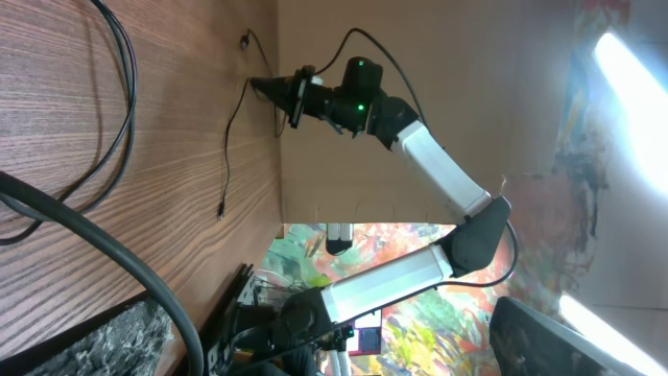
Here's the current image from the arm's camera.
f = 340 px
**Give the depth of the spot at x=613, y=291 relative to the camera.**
About 243.1 centimetres

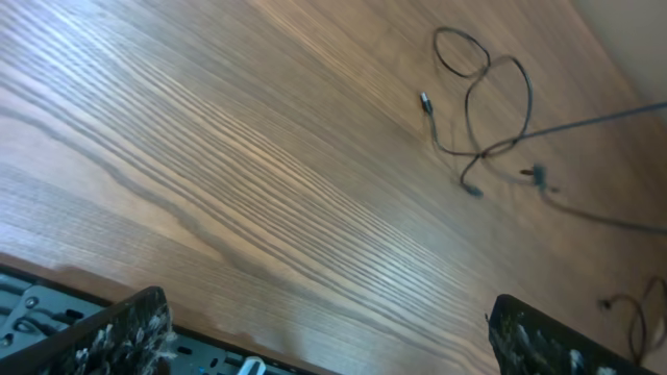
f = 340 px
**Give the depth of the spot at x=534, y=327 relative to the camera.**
About 7.6 centimetres

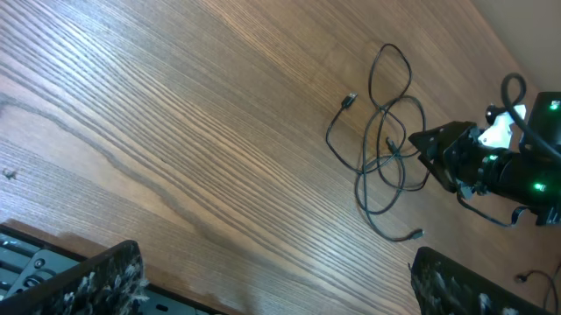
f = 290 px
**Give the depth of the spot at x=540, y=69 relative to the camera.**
About 64.7 centimetres

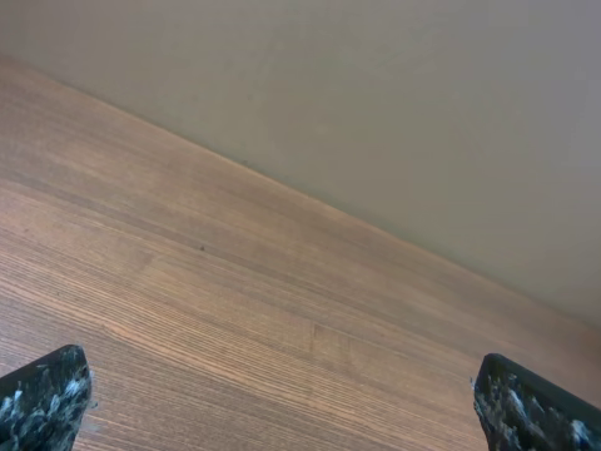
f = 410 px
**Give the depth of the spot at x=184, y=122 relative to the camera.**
About 60.1 centimetres

